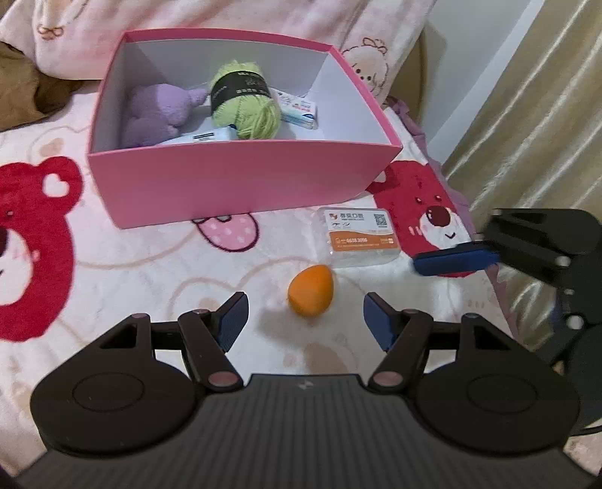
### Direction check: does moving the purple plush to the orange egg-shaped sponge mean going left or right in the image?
Right

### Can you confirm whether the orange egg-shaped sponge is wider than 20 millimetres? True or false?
True

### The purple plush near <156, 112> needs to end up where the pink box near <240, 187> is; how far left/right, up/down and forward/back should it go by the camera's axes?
Right by 107 millimetres, down by 93 millimetres and back by 19 millimetres

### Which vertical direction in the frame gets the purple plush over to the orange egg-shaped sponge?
Down

